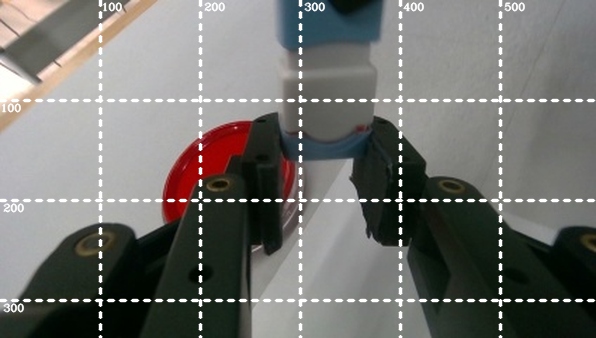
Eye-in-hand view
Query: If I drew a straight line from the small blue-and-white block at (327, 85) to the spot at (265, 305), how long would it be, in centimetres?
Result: Approximately 10.1 centimeters.
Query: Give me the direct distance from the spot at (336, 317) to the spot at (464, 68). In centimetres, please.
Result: Approximately 15.3 centimeters.
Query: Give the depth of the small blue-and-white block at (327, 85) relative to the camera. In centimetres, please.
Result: Approximately 8.3 centimeters.
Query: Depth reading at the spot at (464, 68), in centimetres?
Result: Approximately 17.6 centimeters.
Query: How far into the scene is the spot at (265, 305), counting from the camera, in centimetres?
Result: Approximately 13.6 centimeters.
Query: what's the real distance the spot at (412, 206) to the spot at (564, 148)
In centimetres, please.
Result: Approximately 10.1 centimeters.
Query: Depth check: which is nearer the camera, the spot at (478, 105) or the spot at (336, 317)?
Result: The spot at (336, 317).
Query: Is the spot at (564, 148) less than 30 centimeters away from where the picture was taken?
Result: Yep.
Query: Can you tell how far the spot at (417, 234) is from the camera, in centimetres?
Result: Approximately 8.5 centimeters.
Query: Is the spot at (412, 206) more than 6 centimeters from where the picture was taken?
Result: Yep.
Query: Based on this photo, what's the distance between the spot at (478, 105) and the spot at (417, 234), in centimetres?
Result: Approximately 11.1 centimeters.
